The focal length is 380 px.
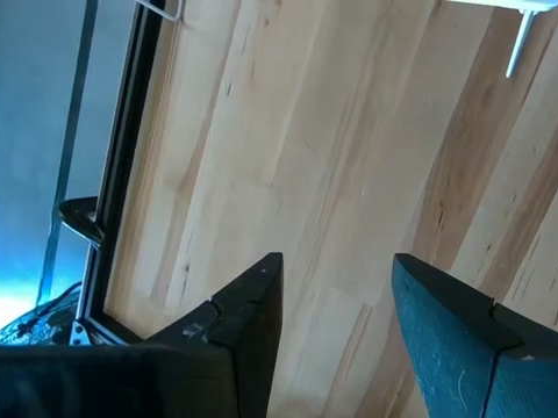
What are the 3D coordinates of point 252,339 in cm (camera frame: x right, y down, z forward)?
(-0.5, 2.4, 7.0)

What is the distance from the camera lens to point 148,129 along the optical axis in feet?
1.432

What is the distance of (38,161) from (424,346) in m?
2.135

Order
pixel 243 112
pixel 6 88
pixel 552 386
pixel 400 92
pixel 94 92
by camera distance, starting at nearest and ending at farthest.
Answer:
pixel 552 386 → pixel 400 92 → pixel 243 112 → pixel 94 92 → pixel 6 88

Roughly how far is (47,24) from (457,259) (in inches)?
80.56

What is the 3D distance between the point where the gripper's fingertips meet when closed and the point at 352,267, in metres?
0.235

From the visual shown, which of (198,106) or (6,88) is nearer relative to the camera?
(198,106)

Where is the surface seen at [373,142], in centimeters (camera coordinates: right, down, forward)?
(8.1, -5.7, 31.8)

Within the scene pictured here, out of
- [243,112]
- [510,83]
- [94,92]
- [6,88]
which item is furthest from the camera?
[6,88]

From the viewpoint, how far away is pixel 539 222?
26.4 centimetres

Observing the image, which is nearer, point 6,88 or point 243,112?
point 243,112

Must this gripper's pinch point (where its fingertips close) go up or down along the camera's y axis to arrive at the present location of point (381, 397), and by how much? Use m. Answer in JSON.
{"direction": "down", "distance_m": 0.151}

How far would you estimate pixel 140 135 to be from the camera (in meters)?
0.443

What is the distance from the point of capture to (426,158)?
29.9 centimetres

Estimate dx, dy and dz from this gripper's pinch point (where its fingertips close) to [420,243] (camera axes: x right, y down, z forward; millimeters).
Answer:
(100, 9, 198)

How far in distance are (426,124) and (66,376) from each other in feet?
1.006

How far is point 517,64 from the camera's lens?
0.862ft

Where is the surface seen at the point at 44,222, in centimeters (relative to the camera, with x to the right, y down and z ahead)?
(-112.6, 6.5, 188.4)

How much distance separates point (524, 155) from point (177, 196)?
1.099 ft

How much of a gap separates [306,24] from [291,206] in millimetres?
165

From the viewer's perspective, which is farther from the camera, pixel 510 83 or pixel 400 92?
pixel 400 92

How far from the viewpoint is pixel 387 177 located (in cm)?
31.4

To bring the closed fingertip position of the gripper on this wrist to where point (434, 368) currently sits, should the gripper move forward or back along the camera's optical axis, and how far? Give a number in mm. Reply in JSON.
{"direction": "back", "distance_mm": 31}

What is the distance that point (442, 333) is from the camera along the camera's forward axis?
73mm

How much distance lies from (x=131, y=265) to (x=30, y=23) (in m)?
1.866

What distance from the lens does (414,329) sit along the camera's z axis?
0.087 meters

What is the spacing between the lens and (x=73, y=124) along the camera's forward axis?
1.708 metres
